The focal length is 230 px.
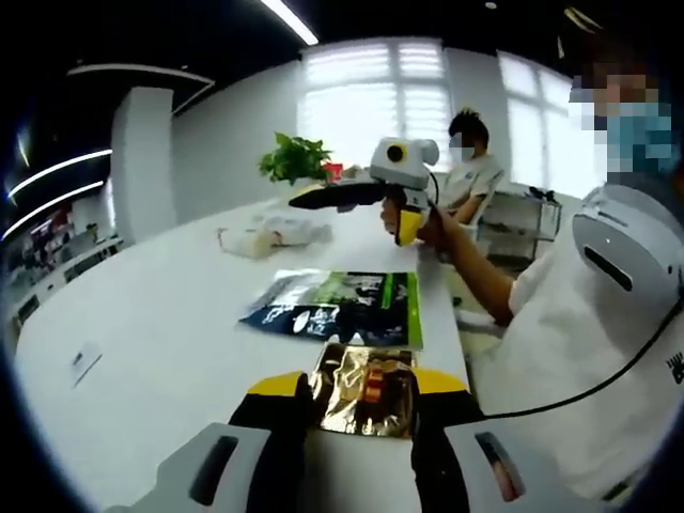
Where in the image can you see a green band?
[387, 291]

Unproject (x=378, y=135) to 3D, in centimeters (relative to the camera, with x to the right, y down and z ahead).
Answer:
(27.6, -146.2, 213.1)

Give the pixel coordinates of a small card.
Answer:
(80, 361)

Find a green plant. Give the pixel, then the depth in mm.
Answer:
[294,160], 941 mm

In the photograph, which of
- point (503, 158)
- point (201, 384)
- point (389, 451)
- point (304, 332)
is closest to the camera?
point (389, 451)

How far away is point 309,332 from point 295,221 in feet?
0.674

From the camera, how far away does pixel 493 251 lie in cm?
217.4

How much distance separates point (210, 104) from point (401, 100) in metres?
2.720

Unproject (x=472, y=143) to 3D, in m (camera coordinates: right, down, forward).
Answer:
(0.638, -0.676, 0.949)

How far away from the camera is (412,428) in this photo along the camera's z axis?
0.297 feet

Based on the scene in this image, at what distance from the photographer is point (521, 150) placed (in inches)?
68.77

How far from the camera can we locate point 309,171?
96.7cm

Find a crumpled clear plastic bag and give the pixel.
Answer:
(262, 235)

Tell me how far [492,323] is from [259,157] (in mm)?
2860

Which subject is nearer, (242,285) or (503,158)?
(242,285)

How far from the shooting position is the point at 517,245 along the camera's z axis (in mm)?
2099

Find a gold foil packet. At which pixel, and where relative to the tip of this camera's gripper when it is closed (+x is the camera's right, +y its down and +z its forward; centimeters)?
(363, 401), offset (0.8, 2.1, -1.5)

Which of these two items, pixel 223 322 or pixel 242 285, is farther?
pixel 242 285

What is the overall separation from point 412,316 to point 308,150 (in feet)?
3.382

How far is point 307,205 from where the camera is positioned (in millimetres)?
254

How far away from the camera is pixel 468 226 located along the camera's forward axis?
1014mm

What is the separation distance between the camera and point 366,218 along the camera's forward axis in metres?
0.584

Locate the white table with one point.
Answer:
(160, 321)
